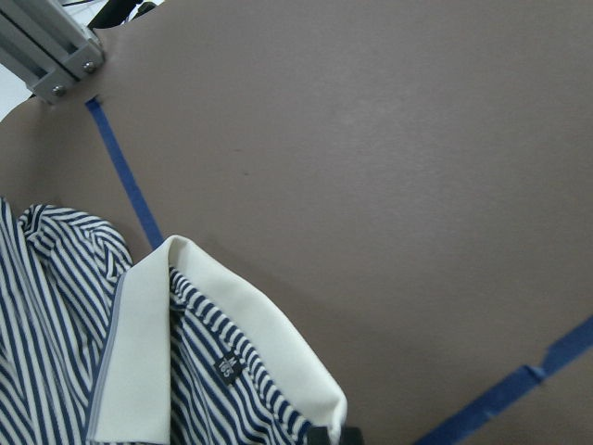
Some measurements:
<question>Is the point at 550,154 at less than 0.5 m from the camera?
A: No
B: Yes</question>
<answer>B</answer>
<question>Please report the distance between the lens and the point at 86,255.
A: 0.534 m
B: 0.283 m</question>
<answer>B</answer>
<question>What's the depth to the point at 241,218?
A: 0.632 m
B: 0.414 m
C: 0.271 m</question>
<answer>C</answer>
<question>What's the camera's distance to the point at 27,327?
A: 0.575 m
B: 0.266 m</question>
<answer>B</answer>
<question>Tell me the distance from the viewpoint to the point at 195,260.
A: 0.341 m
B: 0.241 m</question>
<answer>B</answer>
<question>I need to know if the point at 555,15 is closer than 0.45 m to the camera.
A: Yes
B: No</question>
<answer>A</answer>
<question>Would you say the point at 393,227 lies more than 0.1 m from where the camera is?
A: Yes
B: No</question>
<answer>A</answer>
